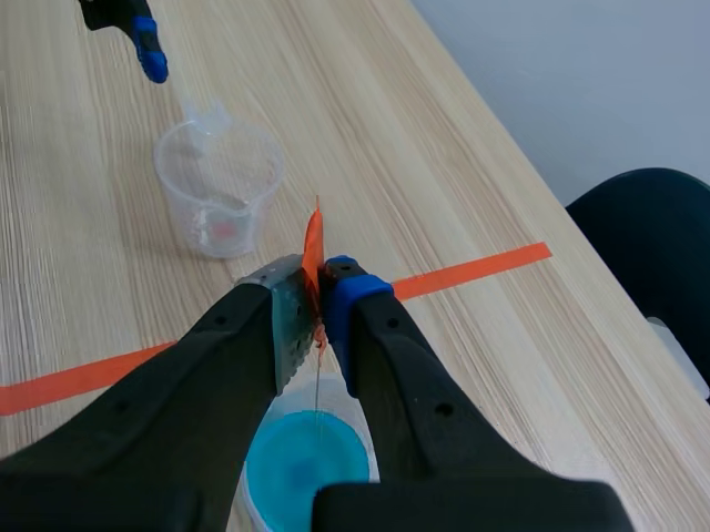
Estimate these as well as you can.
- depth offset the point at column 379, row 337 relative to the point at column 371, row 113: -44.0 centimetres
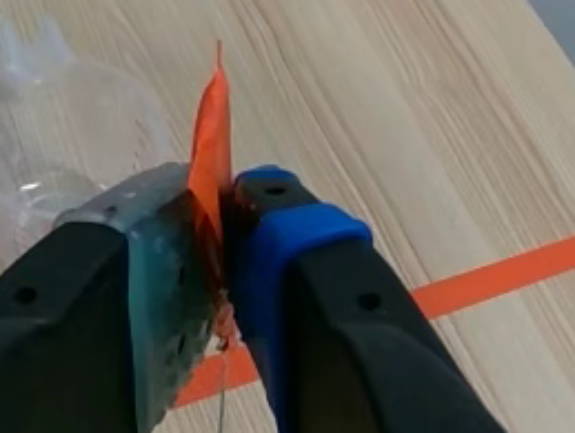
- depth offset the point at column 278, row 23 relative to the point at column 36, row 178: 10.3 centimetres
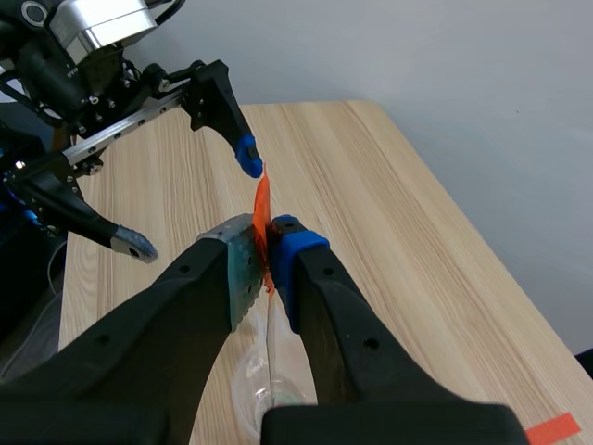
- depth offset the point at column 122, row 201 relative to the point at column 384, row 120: -24.4 centimetres
